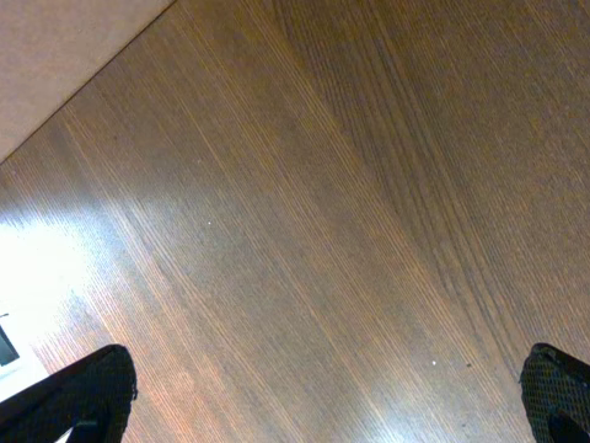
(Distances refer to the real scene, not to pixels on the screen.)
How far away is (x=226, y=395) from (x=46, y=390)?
1.026 feet

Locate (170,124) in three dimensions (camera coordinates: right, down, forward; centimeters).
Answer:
(-10.0, -7.8, 33.4)

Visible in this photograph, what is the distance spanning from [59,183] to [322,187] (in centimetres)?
24.4

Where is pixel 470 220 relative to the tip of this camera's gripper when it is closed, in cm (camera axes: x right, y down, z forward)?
(11.6, -3.4, 17.8)

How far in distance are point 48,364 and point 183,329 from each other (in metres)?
0.165

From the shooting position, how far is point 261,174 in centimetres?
31.6

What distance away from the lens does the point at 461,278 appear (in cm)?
28.1

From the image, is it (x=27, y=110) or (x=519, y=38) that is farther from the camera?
(x=27, y=110)

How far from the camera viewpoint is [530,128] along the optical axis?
0.825ft

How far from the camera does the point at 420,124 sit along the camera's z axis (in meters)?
0.273

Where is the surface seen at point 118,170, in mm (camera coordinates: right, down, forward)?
(-150, -44, 356)

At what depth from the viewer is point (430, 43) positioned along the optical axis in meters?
0.263

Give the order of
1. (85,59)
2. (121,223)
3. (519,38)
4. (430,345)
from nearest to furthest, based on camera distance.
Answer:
(519,38) → (430,345) → (85,59) → (121,223)

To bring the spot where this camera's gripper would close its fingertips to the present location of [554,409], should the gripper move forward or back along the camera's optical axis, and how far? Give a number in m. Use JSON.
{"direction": "back", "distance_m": 0.017}

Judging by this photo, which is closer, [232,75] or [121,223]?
[232,75]

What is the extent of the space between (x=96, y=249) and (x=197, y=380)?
14.9 cm

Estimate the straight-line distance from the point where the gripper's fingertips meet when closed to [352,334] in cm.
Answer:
22.9

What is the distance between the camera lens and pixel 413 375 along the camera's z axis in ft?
0.996

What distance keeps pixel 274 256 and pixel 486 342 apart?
17.4 cm

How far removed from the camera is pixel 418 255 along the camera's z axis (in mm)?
288

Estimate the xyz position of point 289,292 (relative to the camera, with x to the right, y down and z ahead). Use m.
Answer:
(-0.004, 0.057, 0.325)

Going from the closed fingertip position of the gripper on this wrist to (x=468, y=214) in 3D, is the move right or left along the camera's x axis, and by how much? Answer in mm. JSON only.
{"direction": "right", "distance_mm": 115}

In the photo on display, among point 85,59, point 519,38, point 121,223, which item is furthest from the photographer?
point 121,223

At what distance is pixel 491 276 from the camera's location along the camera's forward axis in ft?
0.899

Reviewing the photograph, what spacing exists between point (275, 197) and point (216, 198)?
2.00 inches

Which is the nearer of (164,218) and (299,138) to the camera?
(299,138)

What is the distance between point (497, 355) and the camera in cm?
28.1
